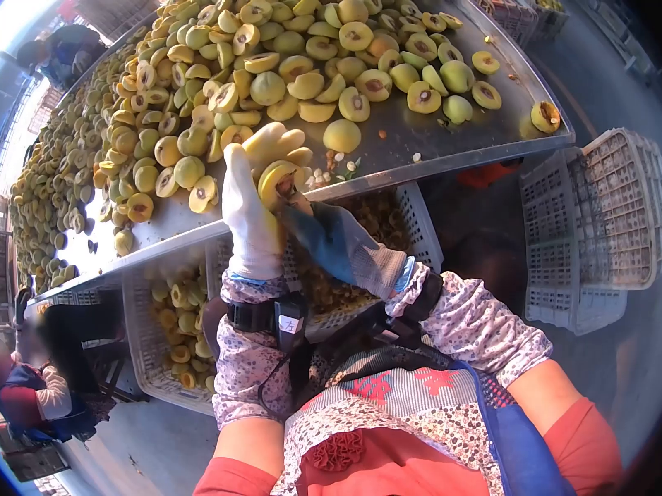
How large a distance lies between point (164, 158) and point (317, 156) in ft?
0.954

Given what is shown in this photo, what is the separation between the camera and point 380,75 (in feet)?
1.137

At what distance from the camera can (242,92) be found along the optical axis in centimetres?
35.3

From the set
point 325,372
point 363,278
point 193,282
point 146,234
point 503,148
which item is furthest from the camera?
point 193,282

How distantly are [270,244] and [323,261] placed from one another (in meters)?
0.058

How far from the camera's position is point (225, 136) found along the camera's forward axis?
0.368 meters

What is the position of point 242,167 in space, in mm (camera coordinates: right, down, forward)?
(-81, -74, 215)

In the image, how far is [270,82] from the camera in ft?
1.100

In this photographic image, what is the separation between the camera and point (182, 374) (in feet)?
1.926

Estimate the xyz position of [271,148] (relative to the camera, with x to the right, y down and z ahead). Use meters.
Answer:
(-0.062, -0.104, 0.248)

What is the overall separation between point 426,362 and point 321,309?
39.9 centimetres

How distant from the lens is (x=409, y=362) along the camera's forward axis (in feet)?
1.087

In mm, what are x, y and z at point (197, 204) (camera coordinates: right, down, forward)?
(-219, -71, 374)

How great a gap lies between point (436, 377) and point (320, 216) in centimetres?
21.3

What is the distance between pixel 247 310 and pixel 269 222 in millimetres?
99

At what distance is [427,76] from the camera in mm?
337

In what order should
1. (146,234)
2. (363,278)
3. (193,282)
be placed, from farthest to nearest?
(193,282) > (146,234) > (363,278)

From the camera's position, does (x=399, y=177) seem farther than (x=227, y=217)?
Yes

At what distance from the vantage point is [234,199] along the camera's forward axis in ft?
0.726

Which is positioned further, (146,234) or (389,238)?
(389,238)

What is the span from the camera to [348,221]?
0.269m

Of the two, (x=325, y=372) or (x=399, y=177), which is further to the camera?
(x=325, y=372)

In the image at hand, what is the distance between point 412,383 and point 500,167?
1.941 ft
